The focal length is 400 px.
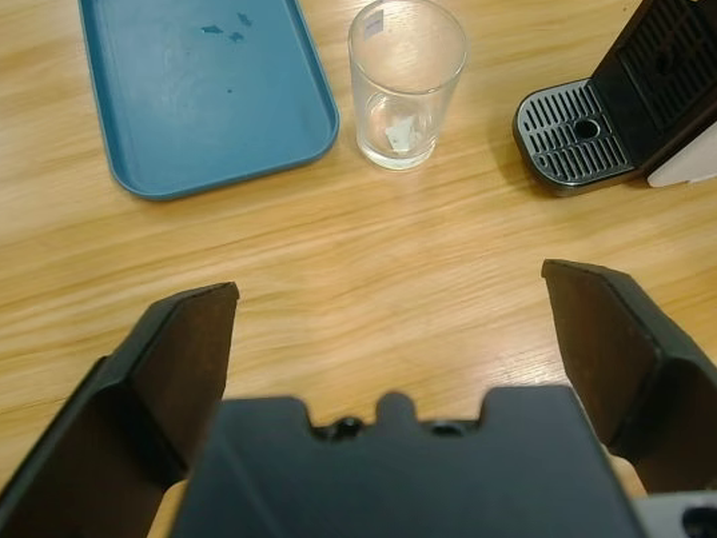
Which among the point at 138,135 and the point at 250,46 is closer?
the point at 138,135

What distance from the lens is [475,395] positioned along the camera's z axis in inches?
10.37

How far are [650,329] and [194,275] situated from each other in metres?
0.279

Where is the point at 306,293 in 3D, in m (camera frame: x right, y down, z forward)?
(-0.037, 0.018, 0.287)

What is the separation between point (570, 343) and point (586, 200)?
0.258 m

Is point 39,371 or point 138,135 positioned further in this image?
point 138,135

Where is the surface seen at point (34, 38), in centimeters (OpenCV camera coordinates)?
(-26.8, -19.0, 35.6)

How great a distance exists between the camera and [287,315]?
0.282 metres

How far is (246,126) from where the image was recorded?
12.88 inches

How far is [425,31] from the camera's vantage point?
0.272 metres

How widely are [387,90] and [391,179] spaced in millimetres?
83

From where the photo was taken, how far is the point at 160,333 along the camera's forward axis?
0.085m

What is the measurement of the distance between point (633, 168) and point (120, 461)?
35.1 cm

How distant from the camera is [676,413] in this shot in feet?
0.225

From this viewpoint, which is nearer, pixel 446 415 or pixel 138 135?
pixel 446 415

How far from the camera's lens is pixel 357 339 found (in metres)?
0.276

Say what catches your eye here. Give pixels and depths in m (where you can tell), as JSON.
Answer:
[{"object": "clear glass", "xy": [405, 79]}, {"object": "teal tray", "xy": [202, 74], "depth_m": 0.342}]

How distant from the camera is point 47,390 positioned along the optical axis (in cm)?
26.6
